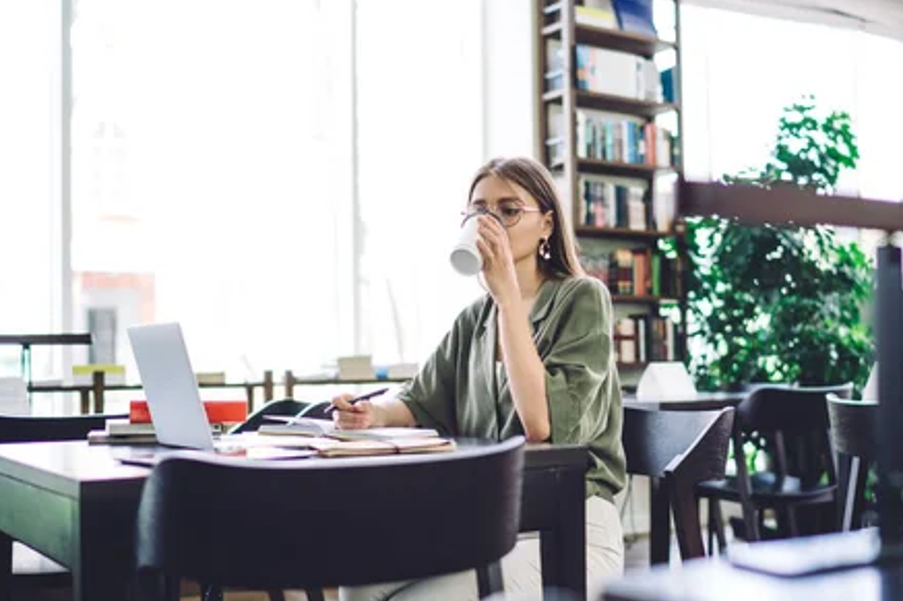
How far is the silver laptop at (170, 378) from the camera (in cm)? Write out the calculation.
Endpoints: (153, 323), (190, 449)
Actual size ~ 21.2 cm
Apparent size = sqrt((190 - 153)**2 + (449 - 323)**2) = 131 px
Focal length ~ 1090 px
Depth = focal length * actual size / apparent size = 1090 * 21.2 / 131 = 176.4 cm
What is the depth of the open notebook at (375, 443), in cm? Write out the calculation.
Endpoints: (313, 449), (450, 440)
Actual size ~ 21.0 cm
Apparent size = sqrt((450 - 313)**2 + (449 - 440)**2) = 137 px
Depth = focal length * actual size / apparent size = 1090 * 21.0 / 137 = 167.1 cm
